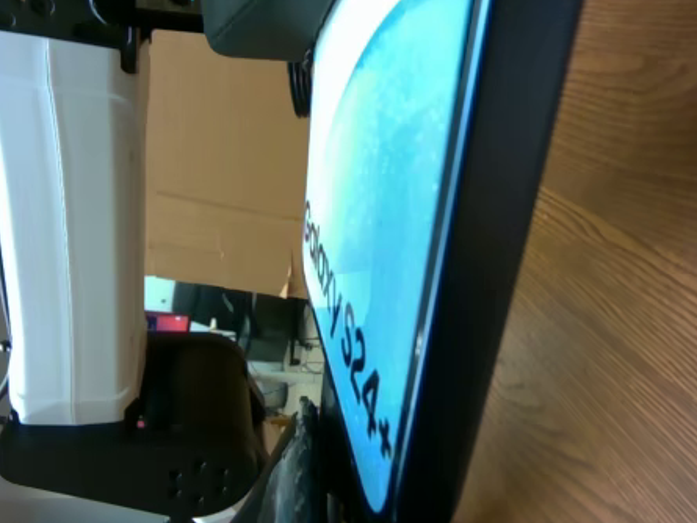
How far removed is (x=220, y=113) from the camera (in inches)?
34.75

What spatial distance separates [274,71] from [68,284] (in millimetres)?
727

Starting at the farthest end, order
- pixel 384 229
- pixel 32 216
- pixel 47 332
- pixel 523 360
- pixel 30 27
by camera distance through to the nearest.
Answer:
pixel 523 360
pixel 47 332
pixel 32 216
pixel 30 27
pixel 384 229

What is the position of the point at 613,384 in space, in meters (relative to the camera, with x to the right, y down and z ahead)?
(0.193, 0.089, 0.368)

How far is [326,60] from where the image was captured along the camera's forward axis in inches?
3.73

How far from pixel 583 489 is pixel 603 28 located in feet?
1.234

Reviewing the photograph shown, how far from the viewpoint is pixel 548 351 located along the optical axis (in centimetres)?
43.3

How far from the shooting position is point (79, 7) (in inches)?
6.95

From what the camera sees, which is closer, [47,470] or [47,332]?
[47,332]

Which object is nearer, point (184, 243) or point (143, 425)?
point (143, 425)

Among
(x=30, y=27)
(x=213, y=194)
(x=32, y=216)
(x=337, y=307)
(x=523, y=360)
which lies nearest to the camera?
(x=337, y=307)

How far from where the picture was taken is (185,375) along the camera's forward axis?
11.50 inches

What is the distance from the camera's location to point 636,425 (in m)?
0.345

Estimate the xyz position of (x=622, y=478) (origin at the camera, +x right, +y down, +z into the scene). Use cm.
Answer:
(19.0, 15.0, 35.0)

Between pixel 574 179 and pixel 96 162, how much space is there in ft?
1.236

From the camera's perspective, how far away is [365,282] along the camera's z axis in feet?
0.227

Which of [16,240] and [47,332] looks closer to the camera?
[16,240]

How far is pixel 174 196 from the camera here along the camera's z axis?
918 millimetres

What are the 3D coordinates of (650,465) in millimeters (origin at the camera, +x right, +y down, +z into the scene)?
(199, 134, 331)

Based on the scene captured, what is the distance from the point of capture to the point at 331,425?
8.5 cm

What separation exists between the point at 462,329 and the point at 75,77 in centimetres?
19.4

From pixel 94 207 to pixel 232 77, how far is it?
2.377 feet

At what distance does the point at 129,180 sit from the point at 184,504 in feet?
0.578
